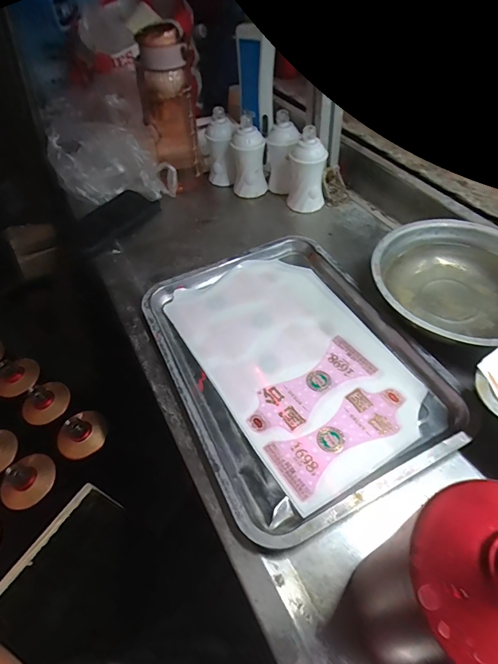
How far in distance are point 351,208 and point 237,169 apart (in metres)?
0.201

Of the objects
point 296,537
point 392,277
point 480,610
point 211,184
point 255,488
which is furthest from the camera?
point 211,184

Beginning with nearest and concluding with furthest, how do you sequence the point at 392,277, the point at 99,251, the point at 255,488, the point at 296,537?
the point at 296,537, the point at 255,488, the point at 392,277, the point at 99,251

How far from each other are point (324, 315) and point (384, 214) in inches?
11.58

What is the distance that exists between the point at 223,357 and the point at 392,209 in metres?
0.400

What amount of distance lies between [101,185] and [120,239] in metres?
0.121

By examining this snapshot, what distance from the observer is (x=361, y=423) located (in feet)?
1.250

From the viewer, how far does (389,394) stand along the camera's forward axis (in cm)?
39.8

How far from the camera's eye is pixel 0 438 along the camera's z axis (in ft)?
2.034

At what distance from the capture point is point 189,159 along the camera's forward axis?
0.641 meters

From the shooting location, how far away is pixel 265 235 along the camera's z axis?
60.5cm

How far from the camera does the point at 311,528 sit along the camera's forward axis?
31.2 centimetres

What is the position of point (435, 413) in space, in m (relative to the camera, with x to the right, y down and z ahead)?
(0.187, 0.082, 0.381)

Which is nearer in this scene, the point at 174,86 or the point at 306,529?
the point at 306,529

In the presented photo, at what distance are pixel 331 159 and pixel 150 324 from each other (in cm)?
40.1

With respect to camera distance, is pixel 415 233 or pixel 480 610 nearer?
pixel 480 610

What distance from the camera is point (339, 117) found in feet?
1.872

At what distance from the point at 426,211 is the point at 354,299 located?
0.718 ft

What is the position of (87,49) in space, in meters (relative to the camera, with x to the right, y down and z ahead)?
(-0.309, -0.540, 0.726)

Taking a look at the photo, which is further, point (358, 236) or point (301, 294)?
point (358, 236)

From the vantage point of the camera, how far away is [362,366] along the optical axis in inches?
16.59

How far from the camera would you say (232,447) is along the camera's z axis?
0.370 m

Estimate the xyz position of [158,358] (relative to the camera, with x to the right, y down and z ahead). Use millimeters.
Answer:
(-105, 31, 440)
